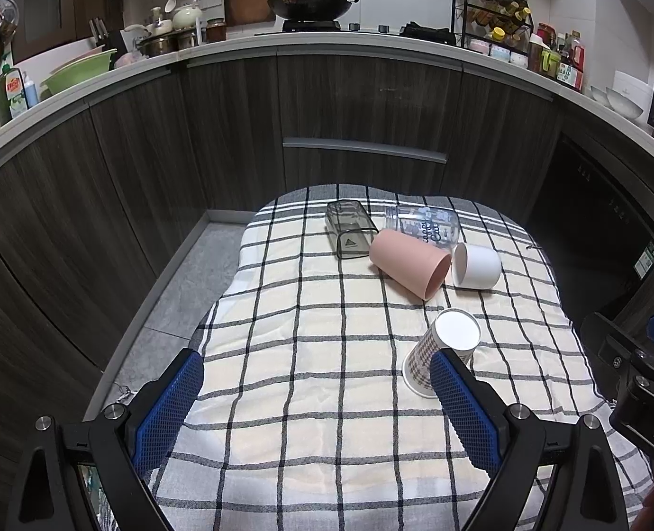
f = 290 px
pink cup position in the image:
x=407, y=264
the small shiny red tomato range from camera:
can't see any small shiny red tomato
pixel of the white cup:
x=476, y=266
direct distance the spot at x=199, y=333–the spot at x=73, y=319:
53 centimeters
